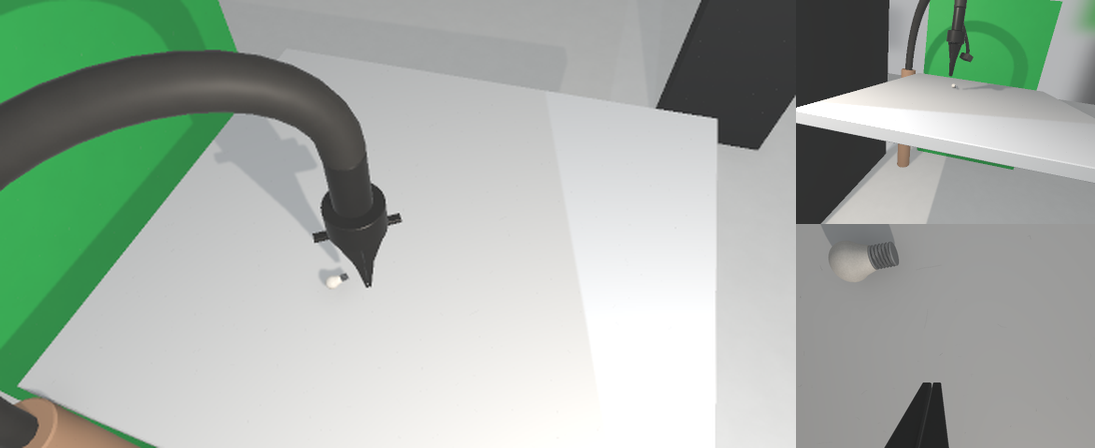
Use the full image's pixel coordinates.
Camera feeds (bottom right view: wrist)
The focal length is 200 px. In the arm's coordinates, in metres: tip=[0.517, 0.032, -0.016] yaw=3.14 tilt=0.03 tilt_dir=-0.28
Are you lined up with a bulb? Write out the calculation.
Bulb: pixel (861, 259)
Going straight down, the gripper lands at: (945, 342)
Error right in the image ≈ -0.041 m
Error up in the image ≈ 0.051 m
Image right, in the arm's axes = (cos(yaw), sin(yaw)) = (cos(3.14), sin(3.14)) = (-1.000, 0.002)
Image up, in the arm's axes = (-sin(yaw), cos(yaw)) = (-0.002, -1.000)
Move = error right * image right + error up * image up = -0.041 * (-1.000, 0.002) + 0.051 * (-0.002, -1.000) = (0.041, -0.051) m
Target = tip + move = (0.517, 0.032) + (0.041, -0.051) = (0.558, -0.019) m
Distance to move = sqrt(0.041^2 + (-0.051)^2) = 0.065 m
Lined up (within 0.02 m)? 0.065 >= 0.02, so no
